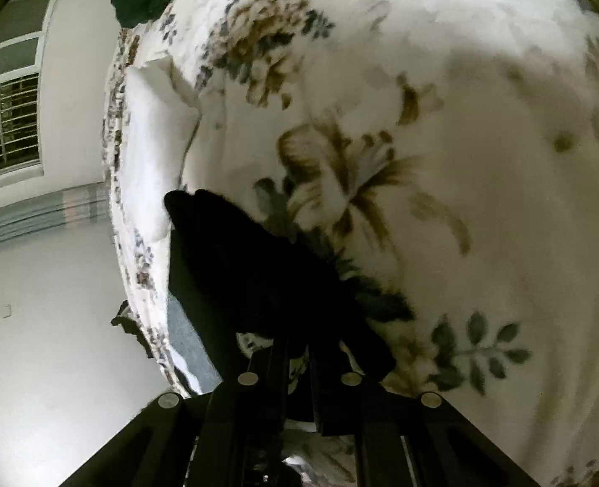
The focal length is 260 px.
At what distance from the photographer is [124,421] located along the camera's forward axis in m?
1.238

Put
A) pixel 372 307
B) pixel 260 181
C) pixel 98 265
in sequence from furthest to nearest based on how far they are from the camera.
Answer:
pixel 98 265, pixel 260 181, pixel 372 307

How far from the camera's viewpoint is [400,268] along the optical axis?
0.135 metres

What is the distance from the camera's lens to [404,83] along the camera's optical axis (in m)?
0.113

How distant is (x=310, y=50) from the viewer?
14.9 centimetres

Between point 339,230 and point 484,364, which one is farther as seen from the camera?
point 339,230

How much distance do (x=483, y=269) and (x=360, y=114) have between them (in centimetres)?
10.7

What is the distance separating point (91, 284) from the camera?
1.575m

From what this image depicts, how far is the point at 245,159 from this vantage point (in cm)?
21.4

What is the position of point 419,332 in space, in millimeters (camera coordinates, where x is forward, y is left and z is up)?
(131, -69, -50)

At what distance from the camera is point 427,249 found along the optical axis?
0.123m

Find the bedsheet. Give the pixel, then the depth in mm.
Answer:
(468,185), 103 mm

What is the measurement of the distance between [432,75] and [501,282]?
110mm

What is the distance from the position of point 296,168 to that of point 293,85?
6.5cm

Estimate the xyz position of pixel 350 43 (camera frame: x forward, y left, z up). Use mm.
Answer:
(128, -32, 129)

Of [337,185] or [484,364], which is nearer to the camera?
[484,364]

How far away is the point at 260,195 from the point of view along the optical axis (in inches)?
8.10

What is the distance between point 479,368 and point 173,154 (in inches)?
14.03
